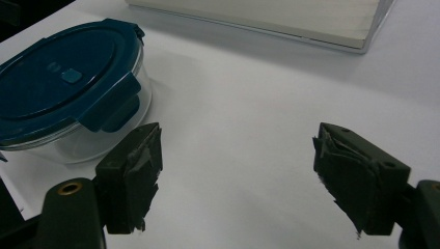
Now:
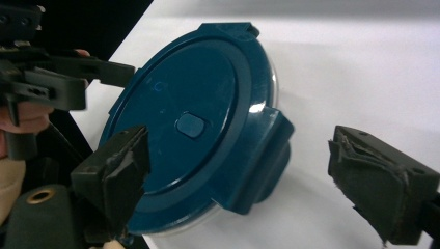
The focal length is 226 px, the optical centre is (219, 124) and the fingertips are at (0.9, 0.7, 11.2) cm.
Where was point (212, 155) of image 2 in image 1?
[79, 94]
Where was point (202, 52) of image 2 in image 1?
[99, 35]
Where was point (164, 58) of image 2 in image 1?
[69, 35]
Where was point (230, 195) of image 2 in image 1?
[83, 112]
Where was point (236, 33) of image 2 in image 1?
[126, 29]
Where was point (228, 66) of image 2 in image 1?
[112, 47]
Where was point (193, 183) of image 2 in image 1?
[60, 109]
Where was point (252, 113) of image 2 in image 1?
[114, 73]
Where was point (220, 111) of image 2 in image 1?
[95, 70]
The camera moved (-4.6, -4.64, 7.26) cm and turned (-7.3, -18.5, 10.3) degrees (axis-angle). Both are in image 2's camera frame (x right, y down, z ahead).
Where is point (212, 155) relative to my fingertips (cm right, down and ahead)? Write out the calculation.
In image 1: (79, 94)
Lens distortion: small
With the camera's turn undone = (79, 94) rotated by (7.3, 18.5, -10.3) degrees = (159, 87)
Disparity in y = 87 - 155 = -68 px
Pixels from centre = 87 - 124 = -37 px
Depth = (focal length * move down - pixels from centre * move ahead) / disparity = (226 * (-4.64) - (-37) * 7.26) / (-68) = (-1048.64 - (-268.62)) / (-68) = -780.02 / (-68) = 11.5 cm
Right of the camera = (x - centre x) * depth / focal length = (212 - 219) * 11.5 / 226 = -0.4 cm
Down from the camera = (y - centre y) * depth / focal length = (155 - 124) * 11.5 / 226 = 1.6 cm
From the fingertips = (right, down, depth) - fingertips = (-0.4, 1.6, 11.5) - (0.9, 0.7, 11.2) = (-1.3, 0.9, 0.3) cm
Between the fingers? yes
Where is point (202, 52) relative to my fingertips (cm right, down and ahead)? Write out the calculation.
In image 1: (99, 35)
Lens distortion: small
With the camera's turn undone = (99, 35) rotated by (7.3, 18.5, -10.3) degrees = (163, 28)
Disparity in x = 163 - 202 = -39 px
Pixels from centre = 163 - 219 = -56 px
Depth = (focal length * move right - pixels from centre * move ahead) / disparity = (226 * (-4.6) - (-56) * 7.26) / (-39) = (-1039.6 - (-406.56)) / (-39) = -633.04 / (-39) = 16.2 cm
Right of the camera = (x - centre x) * depth / focal length = (202 - 219) * 16.2 / 226 = -1.2 cm
Down from the camera = (y - centre y) * depth / focal length = (52 - 124) * 16.2 / 226 = -5.2 cm
From the fingertips = (right, down, depth) - fingertips = (-1.2, -5.2, 16.2) - (0.9, 0.7, 11.2) = (-2.1, -5.9, 5.0) cm
Between the fingers? no
